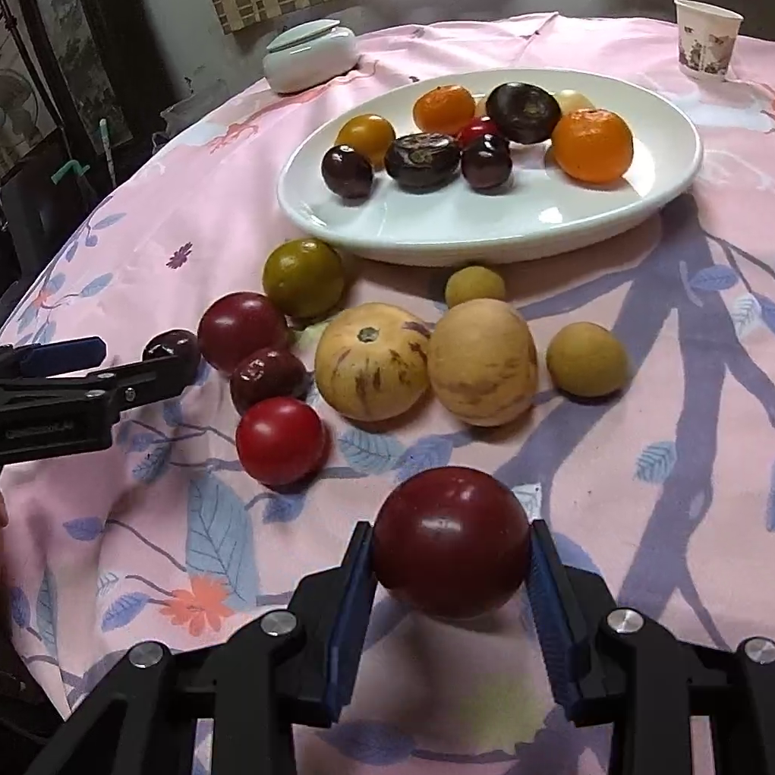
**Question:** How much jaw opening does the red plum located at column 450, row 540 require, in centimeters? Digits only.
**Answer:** 3.8

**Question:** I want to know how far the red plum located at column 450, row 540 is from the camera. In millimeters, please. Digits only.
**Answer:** 101

